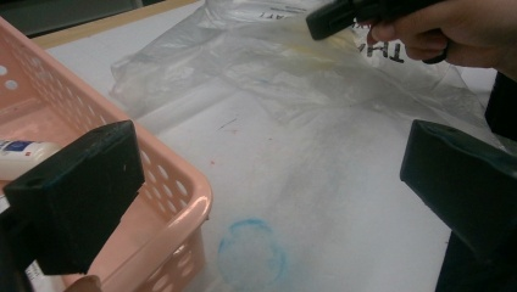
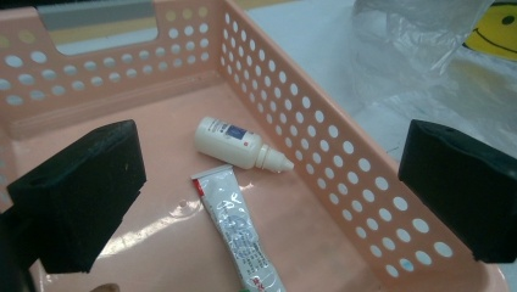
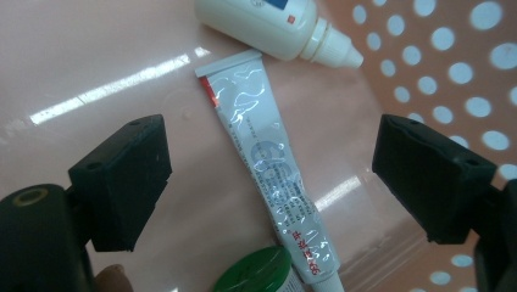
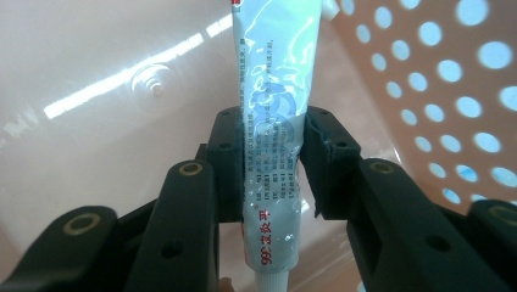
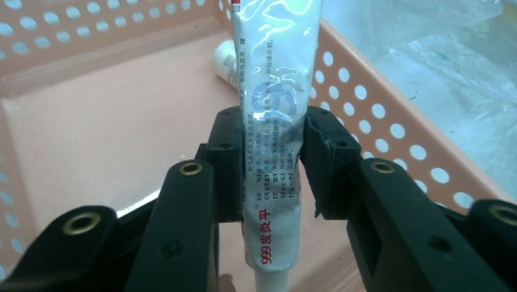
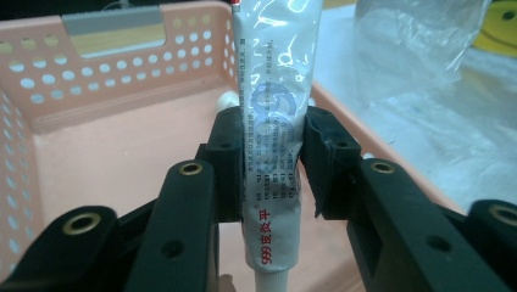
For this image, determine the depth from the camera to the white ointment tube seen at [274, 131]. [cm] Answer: 9.1 centimeters
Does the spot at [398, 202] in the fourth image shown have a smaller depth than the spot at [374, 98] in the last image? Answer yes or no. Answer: yes
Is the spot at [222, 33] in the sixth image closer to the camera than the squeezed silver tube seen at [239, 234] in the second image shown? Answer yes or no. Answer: no
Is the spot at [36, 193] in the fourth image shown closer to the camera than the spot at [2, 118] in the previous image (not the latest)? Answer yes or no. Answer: yes
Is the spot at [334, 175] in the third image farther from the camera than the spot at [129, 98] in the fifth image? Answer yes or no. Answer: no
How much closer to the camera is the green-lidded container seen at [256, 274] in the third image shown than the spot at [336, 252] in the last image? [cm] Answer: 8.2 centimeters
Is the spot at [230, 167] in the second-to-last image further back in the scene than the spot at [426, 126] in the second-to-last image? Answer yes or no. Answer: no
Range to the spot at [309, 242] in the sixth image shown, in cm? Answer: 19.7 centimeters
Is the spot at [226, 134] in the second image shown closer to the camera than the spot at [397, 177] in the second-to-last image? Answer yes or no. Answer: no
